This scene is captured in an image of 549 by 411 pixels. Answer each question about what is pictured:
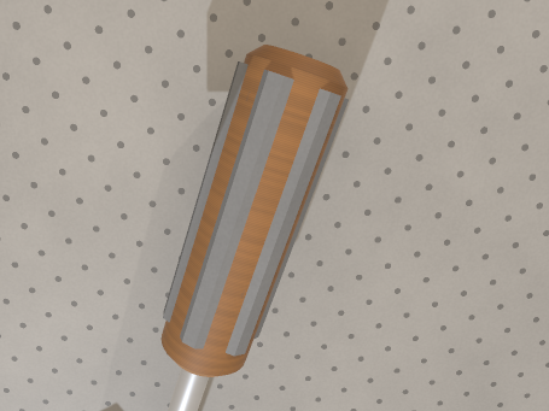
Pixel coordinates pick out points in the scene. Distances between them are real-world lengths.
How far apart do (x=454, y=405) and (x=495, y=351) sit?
22 mm

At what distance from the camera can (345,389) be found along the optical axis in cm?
14.0

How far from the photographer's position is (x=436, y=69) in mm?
114

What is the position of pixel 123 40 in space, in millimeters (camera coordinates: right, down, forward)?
(-37, -40, 108)

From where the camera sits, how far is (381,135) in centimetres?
11.8

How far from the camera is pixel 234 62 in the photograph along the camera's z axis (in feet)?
0.364

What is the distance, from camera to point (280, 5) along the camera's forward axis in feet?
0.355

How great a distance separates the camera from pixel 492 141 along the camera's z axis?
0.396 ft

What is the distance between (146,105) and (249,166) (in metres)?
0.037

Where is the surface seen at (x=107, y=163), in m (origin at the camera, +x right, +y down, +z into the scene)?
(-0.044, -0.011, 0.116)

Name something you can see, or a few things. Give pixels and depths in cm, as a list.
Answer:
- screwdriver [243, 230]: 9.8 cm

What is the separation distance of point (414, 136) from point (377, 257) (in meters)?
0.035

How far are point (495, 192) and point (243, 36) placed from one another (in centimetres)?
7.8

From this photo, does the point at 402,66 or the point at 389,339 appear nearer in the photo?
the point at 402,66

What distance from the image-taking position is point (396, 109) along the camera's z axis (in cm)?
11.7

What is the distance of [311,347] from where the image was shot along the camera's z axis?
0.135m

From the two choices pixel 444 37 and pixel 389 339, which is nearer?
pixel 444 37
